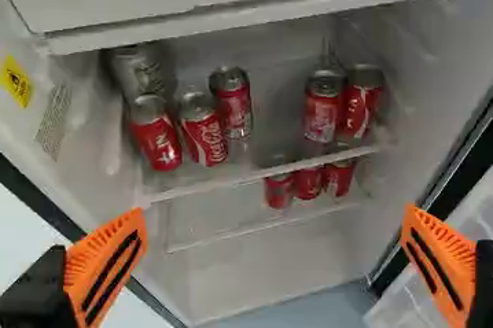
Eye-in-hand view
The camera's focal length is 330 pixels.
Q1. If this photo were cropped to just its right half, would most of the silver can at (138, 67) survive the crop?
A1. No.

Q2. In pixel coordinates with the origin at the top-left and y increasing downward, which has the larger y value: the red can at (153, 126) or the silver can at (138, 67)?
A2. The red can.

